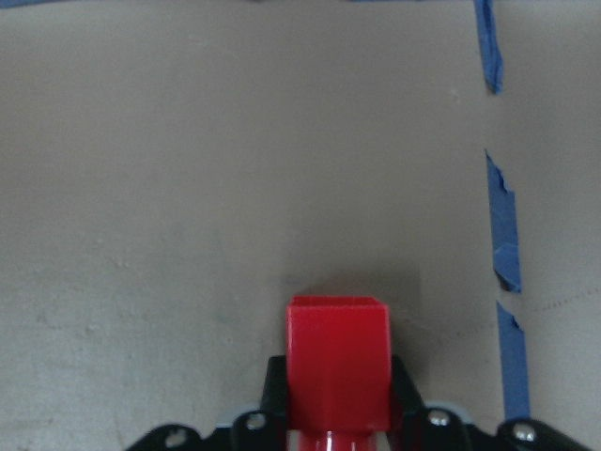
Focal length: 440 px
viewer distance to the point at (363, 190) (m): 0.169
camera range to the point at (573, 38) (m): 0.176
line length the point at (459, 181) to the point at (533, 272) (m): 0.046
